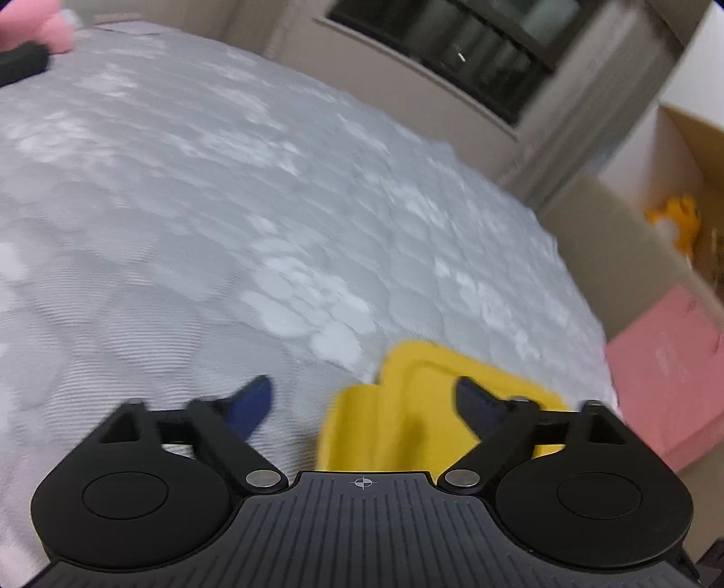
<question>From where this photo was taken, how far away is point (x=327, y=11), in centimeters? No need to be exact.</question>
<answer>~147 cm</answer>
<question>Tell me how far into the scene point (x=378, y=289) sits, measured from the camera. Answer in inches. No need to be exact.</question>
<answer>~14 in</answer>
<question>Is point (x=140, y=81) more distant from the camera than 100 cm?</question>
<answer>no</answer>
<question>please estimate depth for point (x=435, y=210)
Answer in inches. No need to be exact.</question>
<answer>~24 in</answer>
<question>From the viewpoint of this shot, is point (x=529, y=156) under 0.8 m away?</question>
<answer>no</answer>
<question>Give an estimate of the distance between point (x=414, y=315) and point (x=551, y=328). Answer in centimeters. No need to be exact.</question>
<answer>~35 cm</answer>
